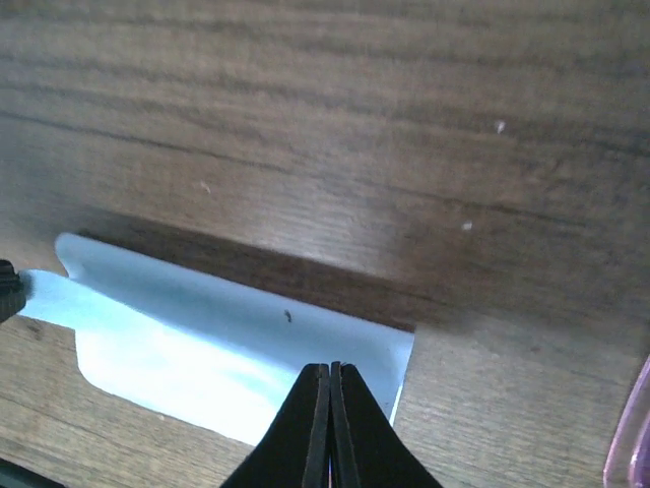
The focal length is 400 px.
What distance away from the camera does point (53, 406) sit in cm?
18.5

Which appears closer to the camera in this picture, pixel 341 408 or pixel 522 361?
pixel 341 408

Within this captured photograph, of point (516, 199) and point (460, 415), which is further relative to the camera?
point (460, 415)

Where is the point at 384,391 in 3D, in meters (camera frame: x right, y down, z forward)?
(0.020, 0.048, 0.129)

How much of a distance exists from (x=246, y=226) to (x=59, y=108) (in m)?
0.083

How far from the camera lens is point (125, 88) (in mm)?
132

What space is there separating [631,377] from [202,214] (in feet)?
0.453

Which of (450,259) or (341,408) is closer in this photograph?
(341,408)

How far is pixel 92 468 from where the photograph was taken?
0.619 feet

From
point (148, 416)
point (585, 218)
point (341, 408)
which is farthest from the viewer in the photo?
point (148, 416)

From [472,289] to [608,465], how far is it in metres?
0.067

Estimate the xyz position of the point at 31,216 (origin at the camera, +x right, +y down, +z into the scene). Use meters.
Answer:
(-0.118, -0.011, 0.159)

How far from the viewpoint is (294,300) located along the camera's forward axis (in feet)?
0.438

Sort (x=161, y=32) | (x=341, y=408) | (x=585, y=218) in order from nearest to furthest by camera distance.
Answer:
(x=341, y=408) → (x=585, y=218) → (x=161, y=32)

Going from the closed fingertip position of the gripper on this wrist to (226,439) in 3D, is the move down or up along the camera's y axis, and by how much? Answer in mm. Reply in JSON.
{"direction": "down", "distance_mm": 45}

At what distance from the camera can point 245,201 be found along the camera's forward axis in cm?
13.0

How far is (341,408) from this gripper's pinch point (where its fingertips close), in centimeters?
2.3

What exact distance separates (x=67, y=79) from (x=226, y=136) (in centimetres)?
6.5

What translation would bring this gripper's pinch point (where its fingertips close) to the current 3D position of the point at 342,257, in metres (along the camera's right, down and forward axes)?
(0.005, -0.030, 0.030)

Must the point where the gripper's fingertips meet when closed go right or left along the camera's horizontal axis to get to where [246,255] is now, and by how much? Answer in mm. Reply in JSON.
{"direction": "left", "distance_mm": 28}

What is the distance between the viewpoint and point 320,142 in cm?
11.8

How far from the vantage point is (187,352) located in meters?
0.150

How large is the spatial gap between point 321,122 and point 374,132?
1.6 centimetres

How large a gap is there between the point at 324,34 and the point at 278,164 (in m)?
0.039

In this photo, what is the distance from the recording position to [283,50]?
0.374ft

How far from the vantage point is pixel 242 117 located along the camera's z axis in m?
0.123

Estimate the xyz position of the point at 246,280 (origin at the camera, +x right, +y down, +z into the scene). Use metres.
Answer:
(-0.026, 0.012, 0.137)
